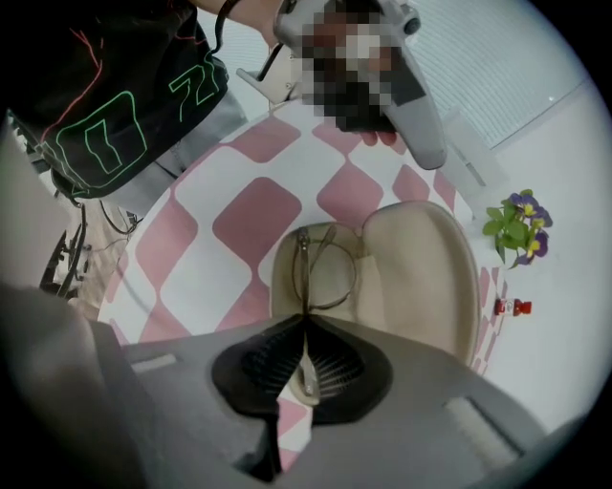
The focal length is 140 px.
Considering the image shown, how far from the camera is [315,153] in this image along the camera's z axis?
0.164 m

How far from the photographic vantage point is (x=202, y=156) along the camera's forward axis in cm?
14.1

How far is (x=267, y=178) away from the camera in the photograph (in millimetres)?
148

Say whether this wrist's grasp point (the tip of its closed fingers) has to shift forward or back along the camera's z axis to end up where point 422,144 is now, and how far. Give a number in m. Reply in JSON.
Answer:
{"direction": "back", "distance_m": 0.033}

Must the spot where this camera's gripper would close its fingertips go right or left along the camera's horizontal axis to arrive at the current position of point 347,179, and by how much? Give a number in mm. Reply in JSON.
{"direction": "right", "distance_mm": 56}

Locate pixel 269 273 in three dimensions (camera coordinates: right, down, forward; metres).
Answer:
(-0.035, 0.026, 0.129)

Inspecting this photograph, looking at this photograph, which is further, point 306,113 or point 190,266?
point 306,113

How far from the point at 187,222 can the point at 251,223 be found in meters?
0.071

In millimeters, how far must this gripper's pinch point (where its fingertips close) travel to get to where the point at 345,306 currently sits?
55

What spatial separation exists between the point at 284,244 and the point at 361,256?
80mm

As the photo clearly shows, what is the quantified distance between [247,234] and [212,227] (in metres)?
0.037

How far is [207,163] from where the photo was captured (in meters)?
0.140

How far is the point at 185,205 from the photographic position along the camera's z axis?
0.127 meters

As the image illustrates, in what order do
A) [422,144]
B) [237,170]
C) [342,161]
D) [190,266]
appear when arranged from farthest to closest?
[342,161] > [237,170] > [190,266] > [422,144]

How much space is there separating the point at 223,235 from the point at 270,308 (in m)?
0.082

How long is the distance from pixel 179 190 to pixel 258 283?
0.467 ft

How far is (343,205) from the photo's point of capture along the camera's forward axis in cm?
15.5

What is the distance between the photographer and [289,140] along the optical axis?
0.534ft

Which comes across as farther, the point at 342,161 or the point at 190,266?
the point at 342,161

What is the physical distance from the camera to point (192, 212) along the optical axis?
0.127 metres

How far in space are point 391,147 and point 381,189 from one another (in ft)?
0.340

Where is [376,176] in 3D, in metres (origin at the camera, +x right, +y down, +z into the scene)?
(0.093, -0.093, 0.173)

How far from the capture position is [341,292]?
0.136m

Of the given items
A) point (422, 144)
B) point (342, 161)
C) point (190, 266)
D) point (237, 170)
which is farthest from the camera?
point (342, 161)

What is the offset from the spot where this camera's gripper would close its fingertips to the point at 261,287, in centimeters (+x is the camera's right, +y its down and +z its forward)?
(-3.5, -1.4, 1.9)

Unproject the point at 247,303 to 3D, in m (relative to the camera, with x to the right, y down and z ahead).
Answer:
(-0.054, 0.053, 0.120)

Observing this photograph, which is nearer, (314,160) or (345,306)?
(345,306)
